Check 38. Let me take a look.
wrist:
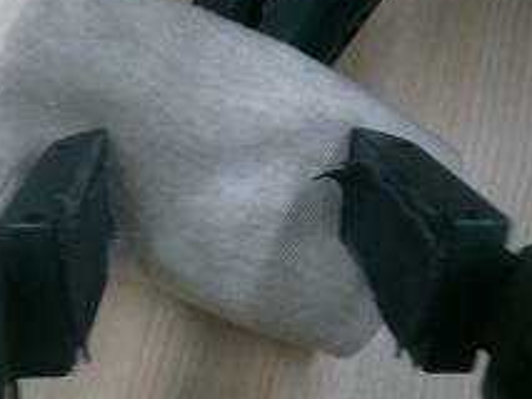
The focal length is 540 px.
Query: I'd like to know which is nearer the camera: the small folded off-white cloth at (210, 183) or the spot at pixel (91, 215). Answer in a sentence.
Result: The small folded off-white cloth at (210, 183) and the spot at pixel (91, 215) differ in depth, and the closer of them is the spot at pixel (91, 215).
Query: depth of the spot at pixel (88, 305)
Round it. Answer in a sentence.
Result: The spot at pixel (88, 305) appears at a camera distance of 8 centimeters.
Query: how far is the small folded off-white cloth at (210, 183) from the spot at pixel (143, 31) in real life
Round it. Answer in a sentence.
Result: The actual distance between the spot at pixel (143, 31) and the small folded off-white cloth at (210, 183) is close to 3 centimeters.
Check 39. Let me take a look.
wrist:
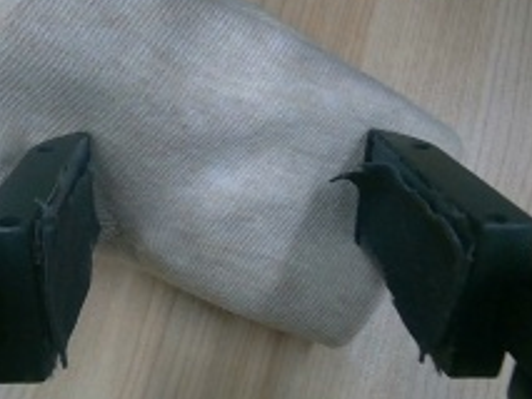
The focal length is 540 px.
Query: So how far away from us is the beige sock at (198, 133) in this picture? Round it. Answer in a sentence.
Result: The z-distance from the camera to the beige sock at (198, 133) is 10 centimeters.
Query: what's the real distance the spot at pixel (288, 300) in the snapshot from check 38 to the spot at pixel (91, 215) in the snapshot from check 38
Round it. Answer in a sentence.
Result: The segment joining the spot at pixel (288, 300) in the snapshot from check 38 and the spot at pixel (91, 215) in the snapshot from check 38 has a length of 4 centimeters.
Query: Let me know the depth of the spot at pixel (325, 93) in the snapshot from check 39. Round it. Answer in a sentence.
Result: The spot at pixel (325, 93) in the snapshot from check 39 has a depth from the camera of 10 centimeters.
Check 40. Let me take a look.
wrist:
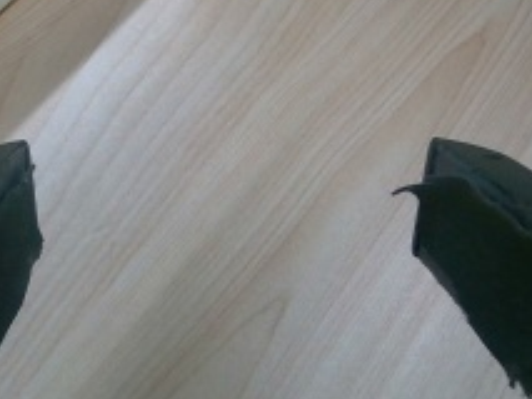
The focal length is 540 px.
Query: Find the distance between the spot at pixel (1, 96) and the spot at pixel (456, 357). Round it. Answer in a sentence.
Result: The estimated distance from the spot at pixel (456, 357) to the spot at pixel (1, 96) is 19 centimeters.
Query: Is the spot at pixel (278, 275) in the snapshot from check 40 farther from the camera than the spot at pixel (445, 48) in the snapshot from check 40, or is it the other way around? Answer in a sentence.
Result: Checking the spot at pixel (278, 275) in the snapshot from check 40 against the spot at pixel (445, 48) in the snapshot from check 40, the farther from the camera turns out to be the spot at pixel (445, 48) in the snapshot from check 40.
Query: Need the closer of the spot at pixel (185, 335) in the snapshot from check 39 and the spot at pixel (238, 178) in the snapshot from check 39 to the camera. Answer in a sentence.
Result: Measured from the camera, the closer of the spot at pixel (185, 335) in the snapshot from check 39 and the spot at pixel (238, 178) in the snapshot from check 39 is the spot at pixel (238, 178) in the snapshot from check 39.
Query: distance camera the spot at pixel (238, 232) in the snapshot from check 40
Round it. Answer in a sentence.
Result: Looking through the camera, the spot at pixel (238, 232) in the snapshot from check 40 is about 19 centimeters away.
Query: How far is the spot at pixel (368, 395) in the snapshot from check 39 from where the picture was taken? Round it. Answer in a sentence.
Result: The camera is separated from the spot at pixel (368, 395) in the snapshot from check 39 by 13 centimeters.
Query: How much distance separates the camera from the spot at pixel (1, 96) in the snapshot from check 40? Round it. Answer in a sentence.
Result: In camera coordinates, the spot at pixel (1, 96) in the snapshot from check 40 has a depth of 19 centimeters.
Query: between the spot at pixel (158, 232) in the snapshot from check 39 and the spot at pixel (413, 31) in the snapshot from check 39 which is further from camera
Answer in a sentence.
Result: Out of the spot at pixel (158, 232) in the snapshot from check 39 and the spot at pixel (413, 31) in the snapshot from check 39, the one further from the camera is the spot at pixel (413, 31) in the snapshot from check 39.
